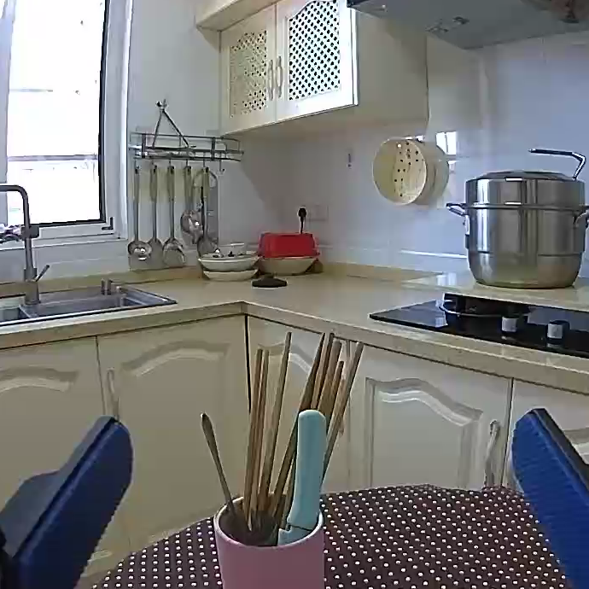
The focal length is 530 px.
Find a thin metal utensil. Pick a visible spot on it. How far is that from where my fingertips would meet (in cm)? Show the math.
Where the fingertips would meet: pixel (326, 418), depth ~ 12.9 cm
Thin metal utensil: pixel (174, 256), depth ~ 185.0 cm
Ahead = object depth - fingertip depth = 185.0 - 12.9 = 172.1 cm
Right of the fingertips ~ -53.2 cm
Down from the fingertips ~ -9.7 cm
Straight-line distance = sqrt(ahead**2 + right**2 + down**2) = sqrt(172.1**2 + (-53.2)**2 + (-9.7)**2) = 180.4 cm
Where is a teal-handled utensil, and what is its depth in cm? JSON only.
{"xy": [311, 429], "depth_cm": 36.8}
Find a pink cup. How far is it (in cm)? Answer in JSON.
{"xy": [274, 587], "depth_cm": 32.1}
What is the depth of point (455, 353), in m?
0.918
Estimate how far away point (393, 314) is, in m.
1.181
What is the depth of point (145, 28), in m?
1.705
